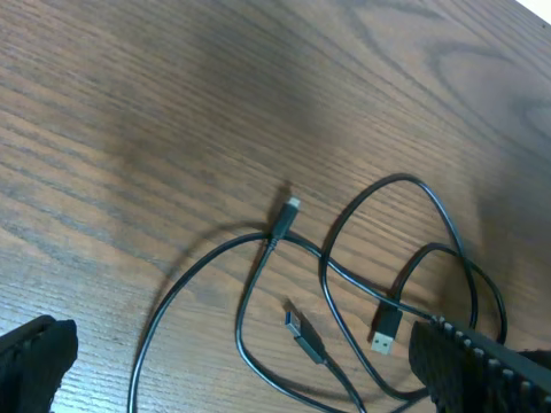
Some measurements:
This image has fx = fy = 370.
Input: The small plug at pixel (389, 314) sits on which side of the fingers, left or right?
Output: Right
Input: Along the approach vector, what's the offset from the TCP to the small plug at pixel (389, 314)? No need to be exact. Write numbers in words.
Output: Fourteen centimetres
